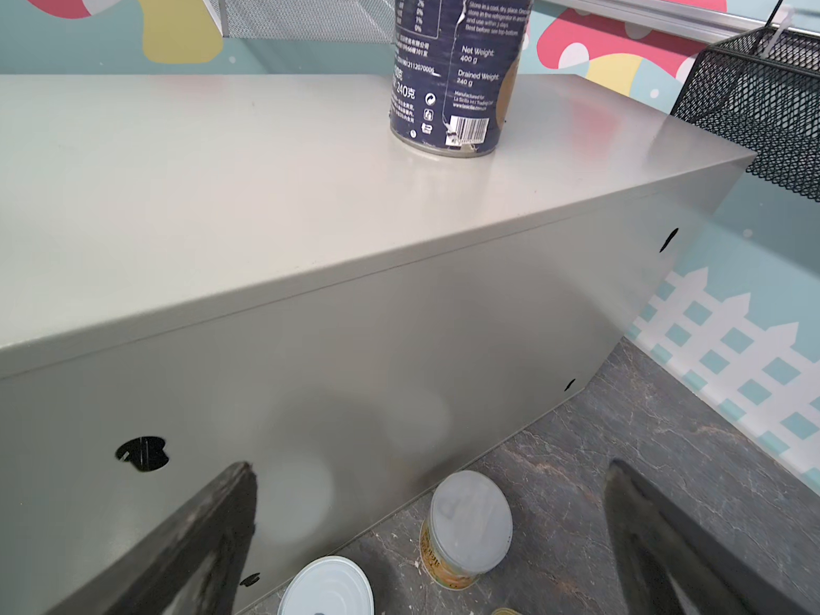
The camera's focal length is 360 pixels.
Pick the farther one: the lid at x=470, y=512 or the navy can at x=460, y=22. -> lid
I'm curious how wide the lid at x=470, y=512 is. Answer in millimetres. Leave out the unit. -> 74
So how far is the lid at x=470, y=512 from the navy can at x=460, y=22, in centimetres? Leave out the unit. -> 35.2
